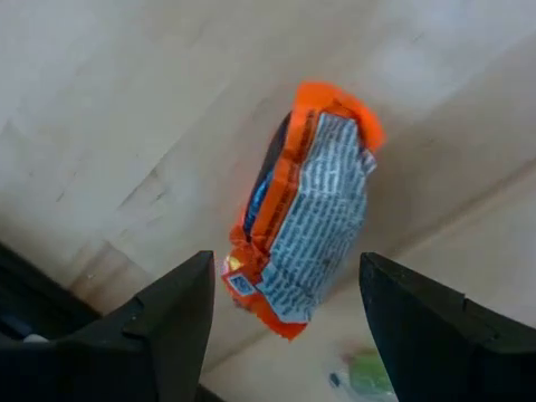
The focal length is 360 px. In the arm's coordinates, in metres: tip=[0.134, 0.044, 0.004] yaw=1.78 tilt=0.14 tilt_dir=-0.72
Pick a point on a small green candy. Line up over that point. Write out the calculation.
Small green candy: at (370, 374)
Going straight down, the gripper lands at: (289, 267)
Offset right in the picture ≈ 0.035 m
Offset up in the picture ≈ -0.064 m
Picture right, in the arm's axes = (cos(yaw), sin(yaw)) = (cos(1.78), sin(1.78)) = (-0.208, 0.978)
Picture up, in the arm's axes = (-sin(yaw), cos(yaw)) = (-0.978, -0.208)
Move = offset right × picture right + offset up × picture up = 0.035 × (-0.208, 0.978) + (-0.064) × (-0.978, -0.208) = (0.055, 0.048) m
Goal = tip + move = (0.134, 0.044) + (0.055, 0.048) = (0.189, 0.092) m
Length of the move = √(0.055² + 0.048²) = 0.073 m
Already lined up (within 0.02 m)? 0.073 ≥ 0.02, so no
